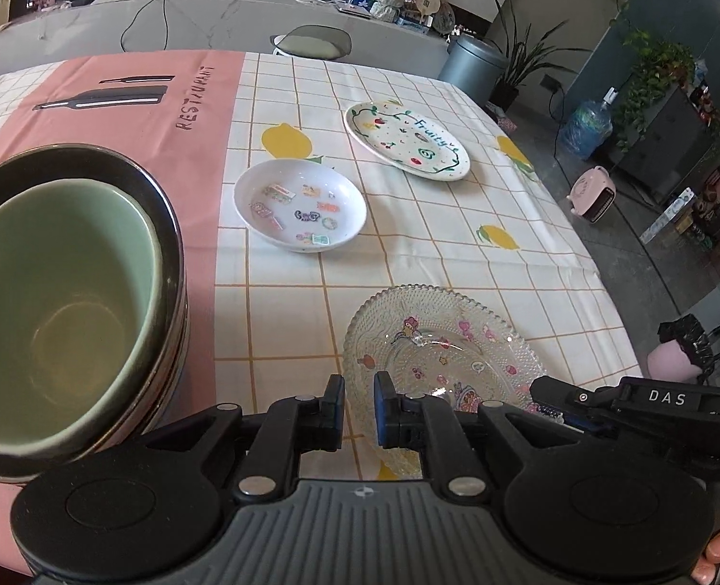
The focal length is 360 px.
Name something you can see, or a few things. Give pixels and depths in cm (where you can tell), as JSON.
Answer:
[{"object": "green bowl", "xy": [65, 303]}, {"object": "water jug", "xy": [587, 126]}, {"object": "grey bin", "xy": [472, 63], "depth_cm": 118.7}, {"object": "dark metal bowl", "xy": [165, 217], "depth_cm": 10.5}, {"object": "pink panel", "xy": [146, 116], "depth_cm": 27.0}, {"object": "clear glass plate", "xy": [438, 346]}]

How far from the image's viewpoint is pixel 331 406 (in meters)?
0.105

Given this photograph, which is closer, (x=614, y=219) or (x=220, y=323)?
(x=220, y=323)

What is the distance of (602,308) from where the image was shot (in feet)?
1.069

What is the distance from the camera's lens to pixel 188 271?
0.660 feet

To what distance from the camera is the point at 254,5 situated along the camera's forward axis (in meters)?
0.997

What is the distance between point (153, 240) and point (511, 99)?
1.950 m

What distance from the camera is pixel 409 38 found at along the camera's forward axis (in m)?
1.232

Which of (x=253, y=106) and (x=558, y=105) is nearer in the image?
(x=253, y=106)

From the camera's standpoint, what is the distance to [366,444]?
0.581ft

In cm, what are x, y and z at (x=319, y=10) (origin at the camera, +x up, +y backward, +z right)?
(110.5, -107.4, -16.2)

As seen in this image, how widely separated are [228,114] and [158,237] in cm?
26.4

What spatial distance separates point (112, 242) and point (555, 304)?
33.4 cm

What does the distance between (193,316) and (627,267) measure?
5.752ft

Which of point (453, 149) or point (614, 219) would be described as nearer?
point (453, 149)

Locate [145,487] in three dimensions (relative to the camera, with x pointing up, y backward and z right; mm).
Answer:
(-37, -52, -41)

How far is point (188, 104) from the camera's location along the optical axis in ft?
0.975

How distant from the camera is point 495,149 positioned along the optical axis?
44.8cm
